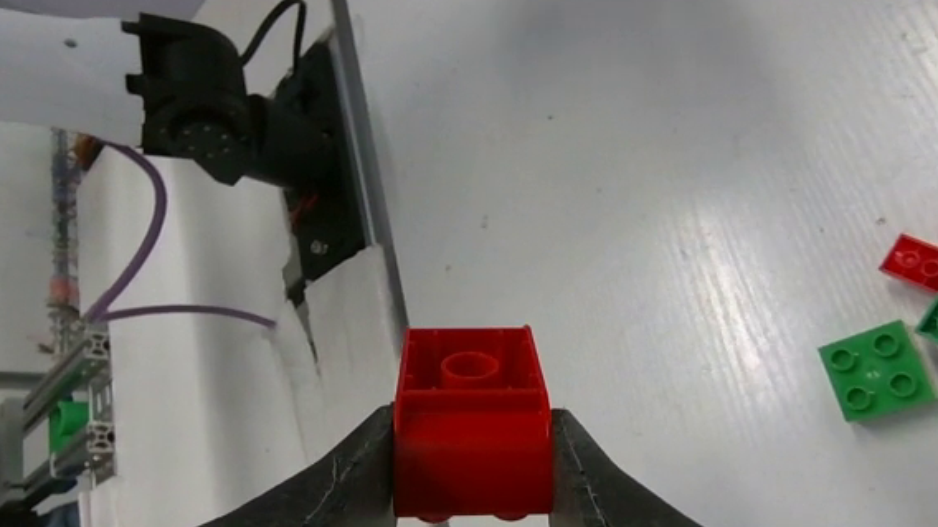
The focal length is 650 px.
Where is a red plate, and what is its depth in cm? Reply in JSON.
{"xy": [919, 260], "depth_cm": 24.0}
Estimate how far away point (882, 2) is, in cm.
27.4
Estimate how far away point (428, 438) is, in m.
0.129
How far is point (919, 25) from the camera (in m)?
0.264
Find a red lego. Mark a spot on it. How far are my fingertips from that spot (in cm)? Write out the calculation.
Where the fingertips would meet: at (474, 423), depth ≈ 14.9 cm
Red lego: at (473, 422), depth ≈ 13.3 cm
Forward = object depth - fingertip depth = 13.3 - 14.9 = -1.6 cm
Right of the fingertips ≈ 0.0 cm
Down from the fingertips ≈ -0.2 cm
Straight-line distance = sqrt(forward^2 + right^2 + down^2) = sqrt((-1.6)^2 + 0.0^2 + (-0.2)^2) = 1.6 cm
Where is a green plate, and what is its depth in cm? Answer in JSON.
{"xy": [874, 370], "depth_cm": 24.6}
